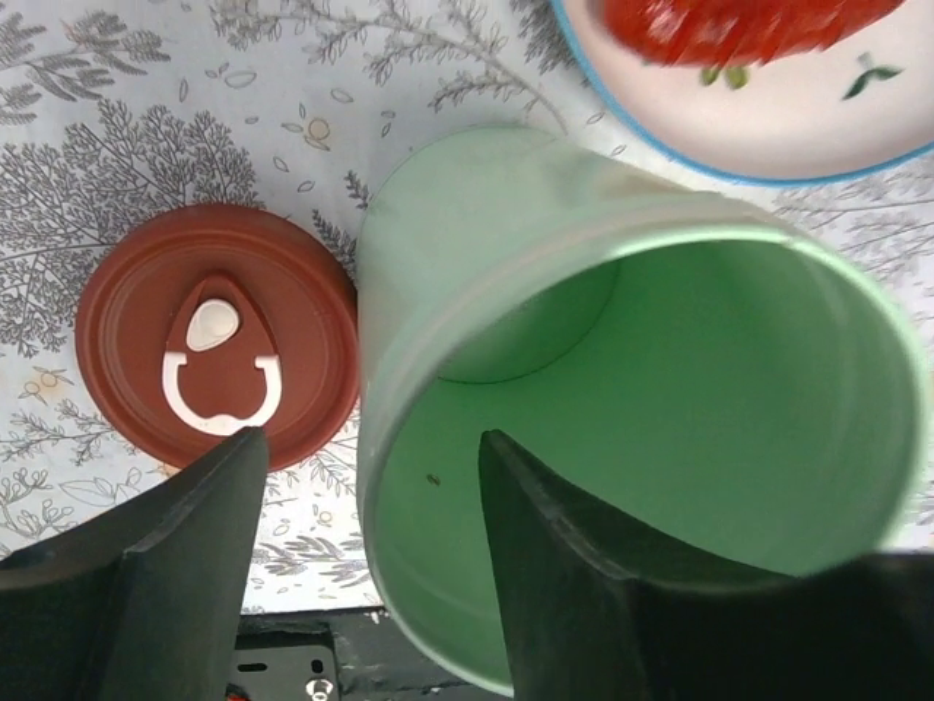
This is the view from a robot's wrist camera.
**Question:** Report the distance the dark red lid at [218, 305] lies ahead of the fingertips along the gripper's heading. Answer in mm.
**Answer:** Looks like 85 mm.

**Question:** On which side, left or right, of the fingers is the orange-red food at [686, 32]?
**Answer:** The answer is right.

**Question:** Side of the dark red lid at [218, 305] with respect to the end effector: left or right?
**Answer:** I'm going with left.

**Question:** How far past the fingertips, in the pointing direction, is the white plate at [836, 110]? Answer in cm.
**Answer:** Approximately 13.1 cm.

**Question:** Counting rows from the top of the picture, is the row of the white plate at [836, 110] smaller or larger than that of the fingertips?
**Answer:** The row number is smaller for the white plate at [836, 110].

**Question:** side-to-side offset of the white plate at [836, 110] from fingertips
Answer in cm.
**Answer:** My estimate is 16.6 cm to the right.

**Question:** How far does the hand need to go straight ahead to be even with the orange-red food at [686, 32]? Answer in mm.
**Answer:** It's 116 mm.

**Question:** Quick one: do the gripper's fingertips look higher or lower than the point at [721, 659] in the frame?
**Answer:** In the frame, the gripper's fingertips appear higher than the point at [721, 659].

